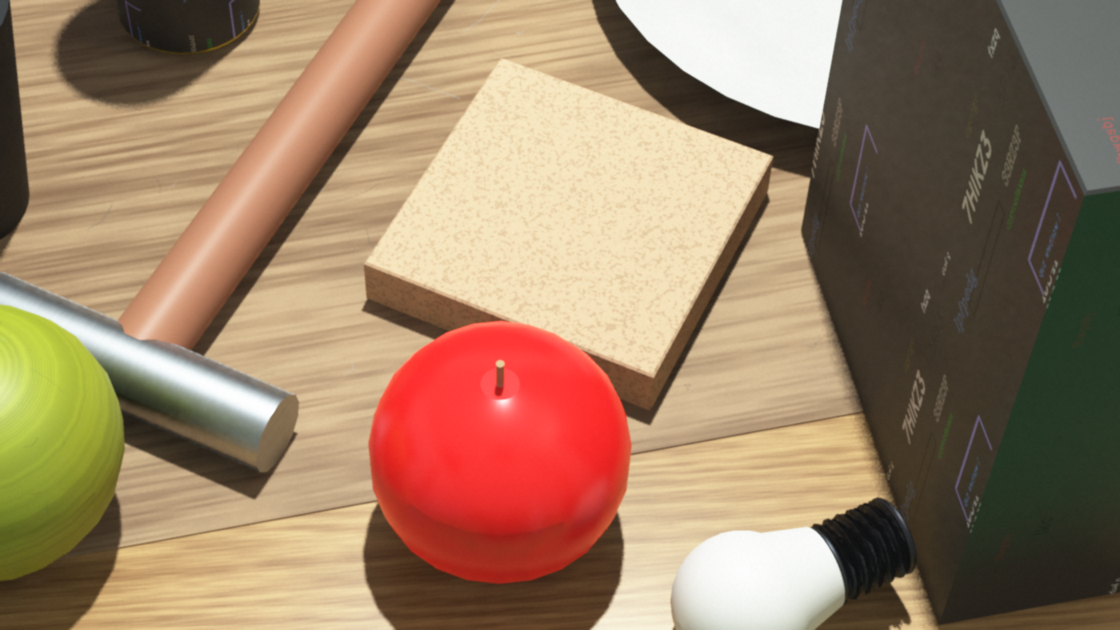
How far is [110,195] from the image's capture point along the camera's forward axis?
2.510ft

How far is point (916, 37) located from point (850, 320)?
0.14 metres

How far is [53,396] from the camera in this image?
63.0cm

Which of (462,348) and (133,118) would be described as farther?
(133,118)

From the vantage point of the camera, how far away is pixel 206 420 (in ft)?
2.25

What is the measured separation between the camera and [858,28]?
2.158 feet

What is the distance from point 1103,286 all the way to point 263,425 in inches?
10.64

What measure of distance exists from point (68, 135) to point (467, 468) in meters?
0.24

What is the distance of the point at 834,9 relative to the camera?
0.82 metres

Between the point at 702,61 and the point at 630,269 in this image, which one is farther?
the point at 702,61

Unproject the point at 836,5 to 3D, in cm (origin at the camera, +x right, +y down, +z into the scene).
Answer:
(10.4, -11.6, 82.2)

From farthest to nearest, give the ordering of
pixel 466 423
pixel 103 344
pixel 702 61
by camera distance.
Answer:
pixel 702 61 → pixel 103 344 → pixel 466 423

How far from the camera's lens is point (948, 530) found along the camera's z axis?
25.45 inches

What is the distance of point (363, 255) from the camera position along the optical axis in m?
0.75

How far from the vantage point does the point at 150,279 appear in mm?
718

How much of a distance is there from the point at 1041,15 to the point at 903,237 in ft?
0.40

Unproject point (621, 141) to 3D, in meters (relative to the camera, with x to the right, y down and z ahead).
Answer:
(0.021, -0.060, 0.758)

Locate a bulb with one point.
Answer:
[791, 572]
